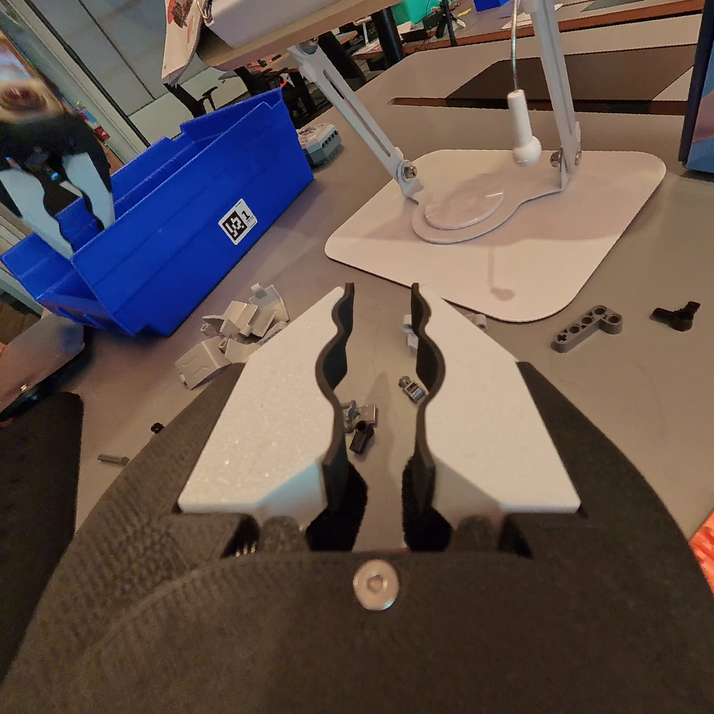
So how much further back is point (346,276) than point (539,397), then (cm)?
22.3 centimetres.
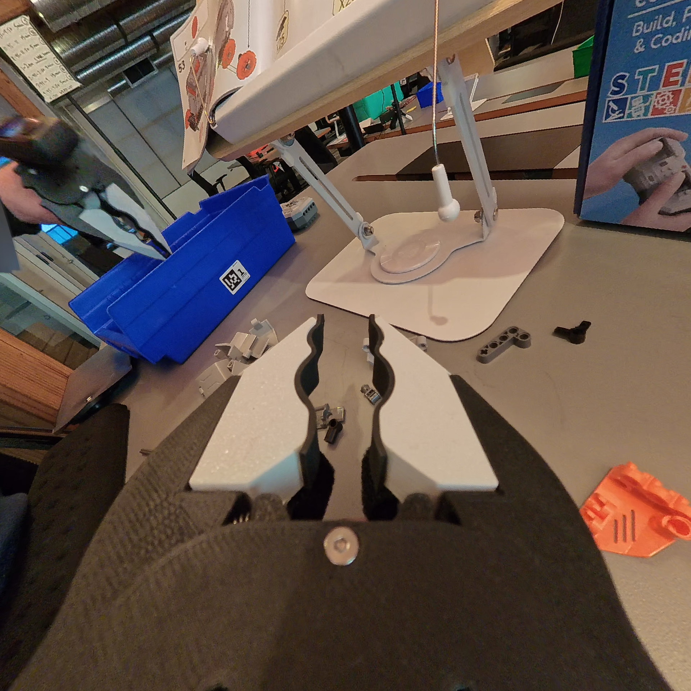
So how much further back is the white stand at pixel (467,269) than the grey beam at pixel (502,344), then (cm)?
6.6 centimetres.
